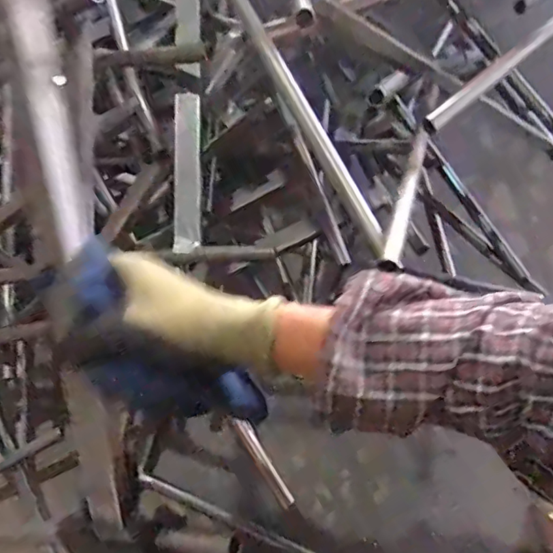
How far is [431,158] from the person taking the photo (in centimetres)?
83.9

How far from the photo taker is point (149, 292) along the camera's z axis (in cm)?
35.6

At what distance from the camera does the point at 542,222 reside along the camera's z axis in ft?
3.088

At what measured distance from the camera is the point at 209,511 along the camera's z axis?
766 mm

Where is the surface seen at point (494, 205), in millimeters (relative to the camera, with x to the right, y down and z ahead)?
(395, -127, 963)

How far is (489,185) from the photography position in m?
0.960

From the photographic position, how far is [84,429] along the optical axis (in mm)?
831

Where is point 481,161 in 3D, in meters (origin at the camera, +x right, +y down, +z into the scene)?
(0.367, -0.202, 0.957)

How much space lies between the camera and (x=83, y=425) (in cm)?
83.1

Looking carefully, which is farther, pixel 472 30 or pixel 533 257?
pixel 533 257

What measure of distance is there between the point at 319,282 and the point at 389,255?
349 mm

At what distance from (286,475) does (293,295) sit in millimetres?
270

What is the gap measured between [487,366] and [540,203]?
75.1 cm

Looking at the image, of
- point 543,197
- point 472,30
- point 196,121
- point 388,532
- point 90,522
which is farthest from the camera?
point 543,197

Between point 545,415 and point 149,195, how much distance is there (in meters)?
0.509

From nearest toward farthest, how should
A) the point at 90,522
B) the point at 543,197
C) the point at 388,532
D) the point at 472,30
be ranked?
the point at 90,522 < the point at 388,532 < the point at 472,30 < the point at 543,197

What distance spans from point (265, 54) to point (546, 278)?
0.658 m

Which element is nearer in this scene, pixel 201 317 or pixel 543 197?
pixel 201 317

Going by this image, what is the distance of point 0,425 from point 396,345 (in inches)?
27.01

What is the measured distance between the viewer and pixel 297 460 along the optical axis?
0.790 metres

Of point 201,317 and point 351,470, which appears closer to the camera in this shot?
point 201,317

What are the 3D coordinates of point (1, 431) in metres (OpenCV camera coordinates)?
(-0.395, 0.225, 0.783)

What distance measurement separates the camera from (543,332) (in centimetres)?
29.6
